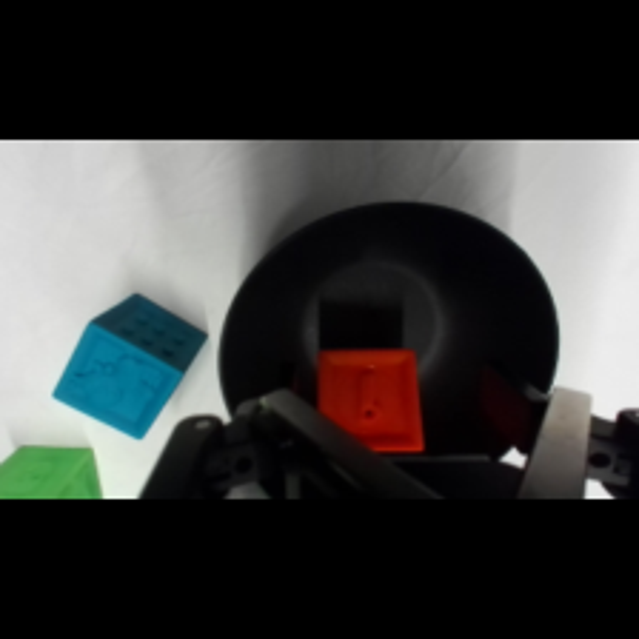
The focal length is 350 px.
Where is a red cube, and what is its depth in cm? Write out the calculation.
Position in the image: (369, 400)
Endpoints: (318, 400), (417, 400)
Span in the image = 417 − 318 = 99 px
Actual span ≈ 5.4 cm
Distance = focal length × actual span / span in the image = 350 × 5.4 / 99 = 19.1 cm
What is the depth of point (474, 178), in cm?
20.6
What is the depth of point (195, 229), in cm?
21.4
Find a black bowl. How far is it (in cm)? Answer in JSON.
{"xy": [486, 272], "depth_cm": 18.8}
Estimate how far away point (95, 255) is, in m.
0.219
